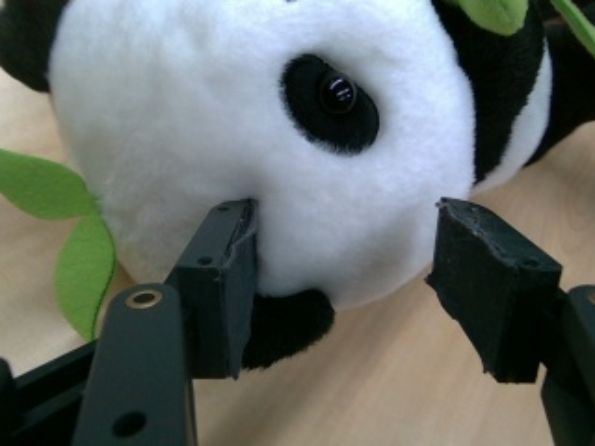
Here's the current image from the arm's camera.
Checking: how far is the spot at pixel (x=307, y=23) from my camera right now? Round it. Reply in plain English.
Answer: Roughly 4 inches from the viewpoint.
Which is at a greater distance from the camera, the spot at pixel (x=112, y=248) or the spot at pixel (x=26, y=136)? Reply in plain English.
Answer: The spot at pixel (x=26, y=136) lies farther out.
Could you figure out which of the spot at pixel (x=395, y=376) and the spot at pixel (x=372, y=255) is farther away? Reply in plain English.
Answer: It's the spot at pixel (x=395, y=376).
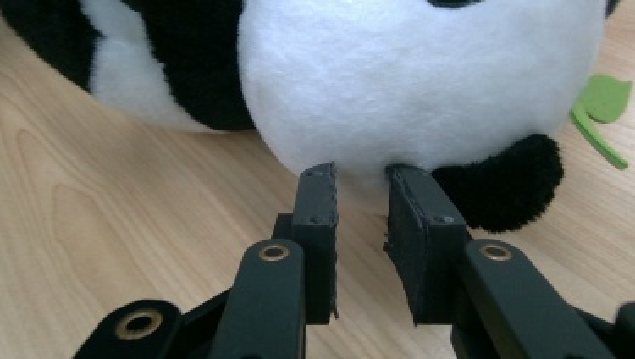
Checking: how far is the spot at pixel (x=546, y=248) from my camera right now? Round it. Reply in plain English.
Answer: Roughly 6 inches from the viewpoint.
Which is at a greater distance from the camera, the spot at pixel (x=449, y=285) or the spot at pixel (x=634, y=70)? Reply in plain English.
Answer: The spot at pixel (x=634, y=70) lies farther out.
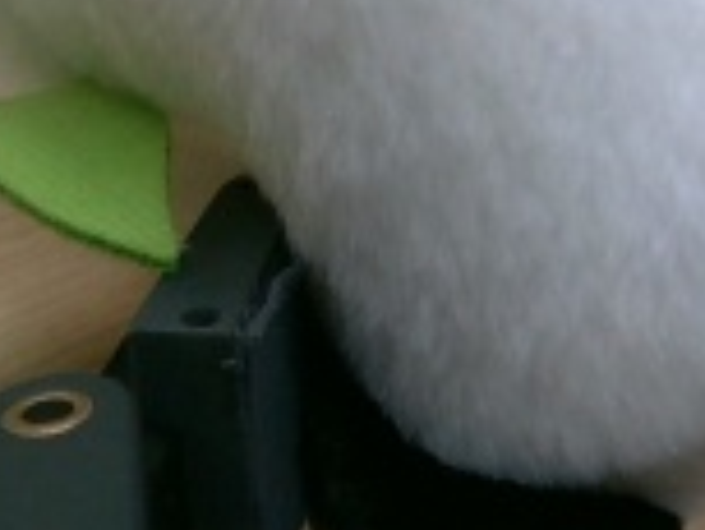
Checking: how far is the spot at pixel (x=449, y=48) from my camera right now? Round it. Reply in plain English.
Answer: Roughly 3 inches from the viewpoint.
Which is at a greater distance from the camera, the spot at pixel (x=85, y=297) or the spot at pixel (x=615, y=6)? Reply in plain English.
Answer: The spot at pixel (x=85, y=297) lies farther out.
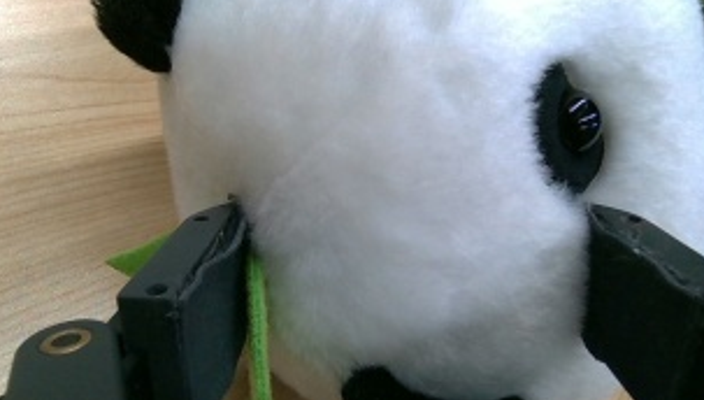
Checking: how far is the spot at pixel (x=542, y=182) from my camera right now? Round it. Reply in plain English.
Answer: Roughly 4 inches from the viewpoint.
